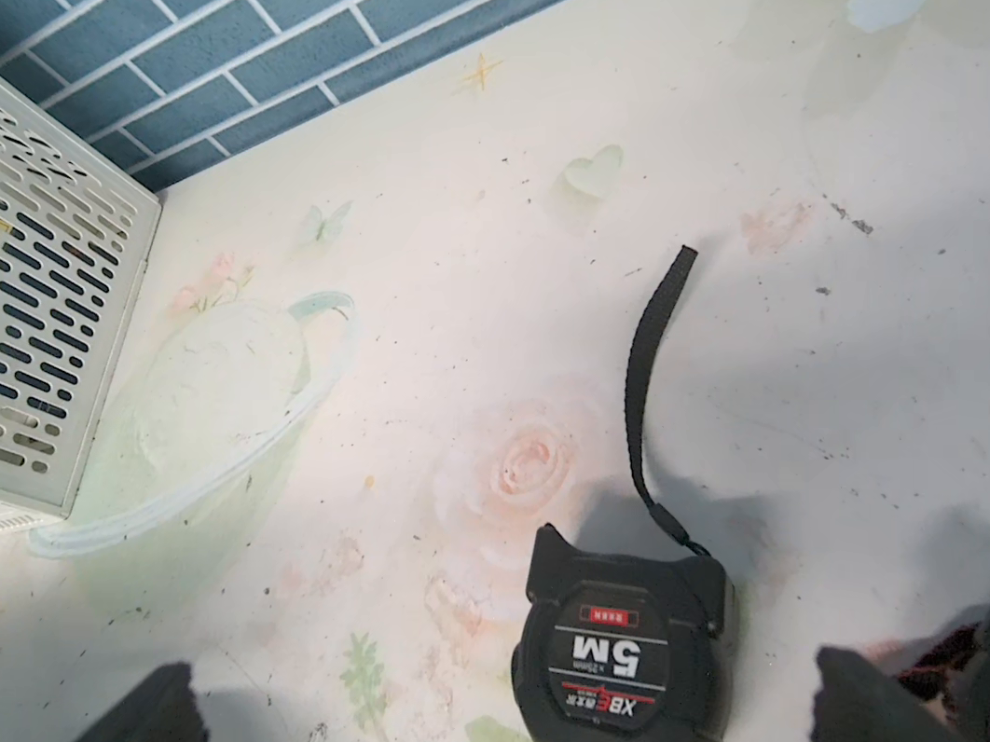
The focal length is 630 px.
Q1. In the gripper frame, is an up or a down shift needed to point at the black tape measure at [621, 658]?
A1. It's down.

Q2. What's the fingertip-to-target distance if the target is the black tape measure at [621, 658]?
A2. It's 0.122 meters.

